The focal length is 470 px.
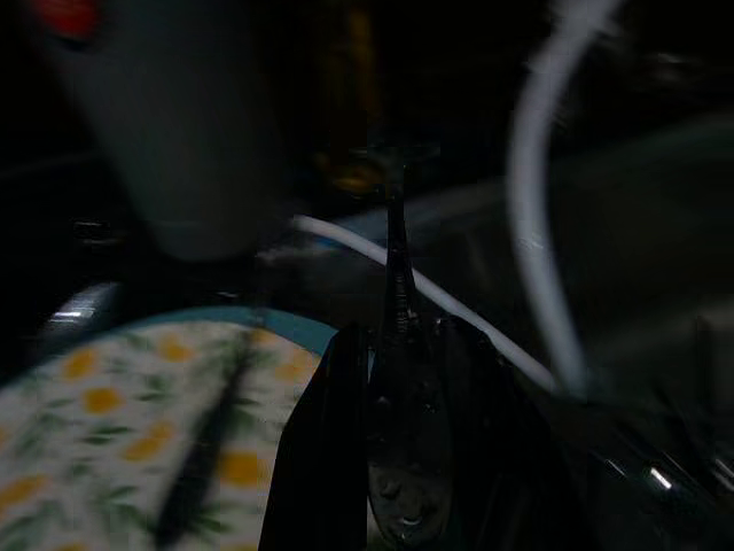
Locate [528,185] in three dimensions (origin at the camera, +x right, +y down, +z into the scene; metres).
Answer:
(0.075, -0.041, 0.215)

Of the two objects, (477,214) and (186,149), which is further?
(477,214)

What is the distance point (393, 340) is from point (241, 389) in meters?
0.12

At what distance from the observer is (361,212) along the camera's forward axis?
1.180ft

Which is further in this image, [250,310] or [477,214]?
[477,214]

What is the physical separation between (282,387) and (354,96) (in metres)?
0.22

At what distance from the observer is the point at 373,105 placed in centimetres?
33.5

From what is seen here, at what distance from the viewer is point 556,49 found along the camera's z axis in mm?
237

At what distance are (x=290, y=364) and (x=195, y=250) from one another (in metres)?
0.15

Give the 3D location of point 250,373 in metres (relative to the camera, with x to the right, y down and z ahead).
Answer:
(-0.051, 0.043, 0.199)

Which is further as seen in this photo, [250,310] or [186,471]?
[250,310]

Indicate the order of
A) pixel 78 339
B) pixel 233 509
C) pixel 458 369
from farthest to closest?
pixel 78 339
pixel 233 509
pixel 458 369

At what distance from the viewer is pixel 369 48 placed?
31.2 centimetres

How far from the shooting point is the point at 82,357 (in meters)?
0.22

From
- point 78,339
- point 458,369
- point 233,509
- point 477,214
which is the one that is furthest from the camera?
point 477,214

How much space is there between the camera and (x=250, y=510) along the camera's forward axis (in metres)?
0.15

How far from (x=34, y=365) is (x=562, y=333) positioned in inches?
9.94

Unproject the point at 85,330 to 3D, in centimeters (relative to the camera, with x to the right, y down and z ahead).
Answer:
(-15.4, 3.1, 25.1)

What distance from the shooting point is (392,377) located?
0.09 m

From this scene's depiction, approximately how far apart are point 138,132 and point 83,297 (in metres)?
0.10

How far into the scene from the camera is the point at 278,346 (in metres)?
0.21

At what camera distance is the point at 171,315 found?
23.1 centimetres

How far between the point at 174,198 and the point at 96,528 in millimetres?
188
